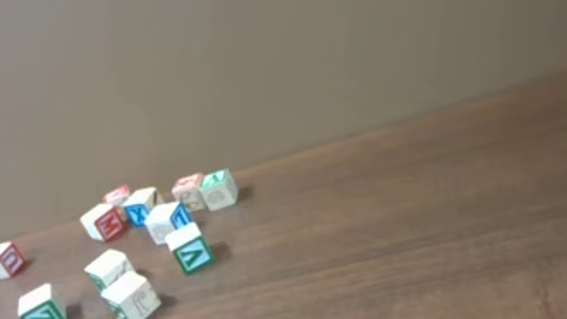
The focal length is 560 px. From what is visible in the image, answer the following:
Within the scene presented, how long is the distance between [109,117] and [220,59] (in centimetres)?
15.8

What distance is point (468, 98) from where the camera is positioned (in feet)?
2.027

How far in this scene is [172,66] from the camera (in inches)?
24.99

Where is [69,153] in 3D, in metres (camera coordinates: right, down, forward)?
(-0.263, -0.008, 0.701)

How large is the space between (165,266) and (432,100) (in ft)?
1.108

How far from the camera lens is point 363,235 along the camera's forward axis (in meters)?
0.465

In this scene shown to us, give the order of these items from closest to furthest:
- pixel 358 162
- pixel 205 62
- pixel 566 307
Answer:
pixel 566 307, pixel 358 162, pixel 205 62

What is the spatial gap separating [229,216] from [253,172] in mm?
90

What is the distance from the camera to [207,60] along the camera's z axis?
62.9cm

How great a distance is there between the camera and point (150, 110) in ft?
2.179

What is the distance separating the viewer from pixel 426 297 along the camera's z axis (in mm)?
372

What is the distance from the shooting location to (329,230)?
49.0cm

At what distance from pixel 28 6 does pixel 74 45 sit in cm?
6.2

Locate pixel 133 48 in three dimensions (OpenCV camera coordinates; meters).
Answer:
(-0.167, -0.124, 0.629)

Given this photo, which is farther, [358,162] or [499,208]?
[358,162]

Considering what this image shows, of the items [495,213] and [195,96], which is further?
[195,96]

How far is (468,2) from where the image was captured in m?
0.570

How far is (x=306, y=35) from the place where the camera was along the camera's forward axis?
1.982 ft

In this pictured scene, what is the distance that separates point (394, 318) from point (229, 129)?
0.357 meters

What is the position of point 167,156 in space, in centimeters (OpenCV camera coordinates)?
(-14.1, -0.3, 69.1)

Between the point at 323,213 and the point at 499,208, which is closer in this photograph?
the point at 499,208

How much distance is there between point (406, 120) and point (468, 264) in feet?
0.889

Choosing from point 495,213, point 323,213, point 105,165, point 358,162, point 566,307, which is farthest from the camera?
point 105,165
